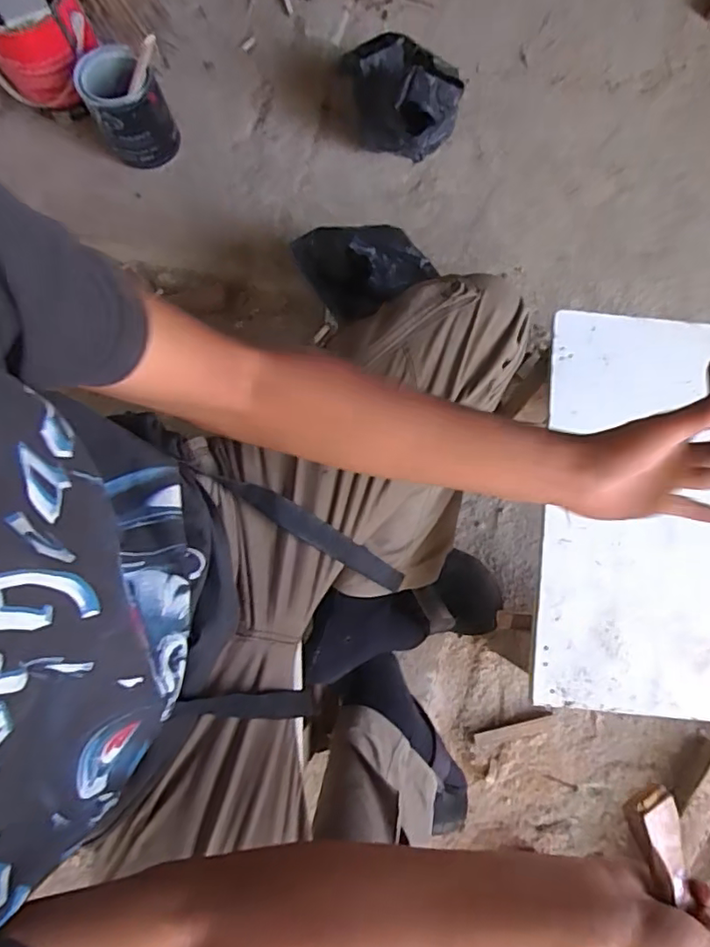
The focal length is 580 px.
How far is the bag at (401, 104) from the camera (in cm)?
88.9
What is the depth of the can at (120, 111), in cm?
89.7
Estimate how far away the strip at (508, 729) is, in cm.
81.0
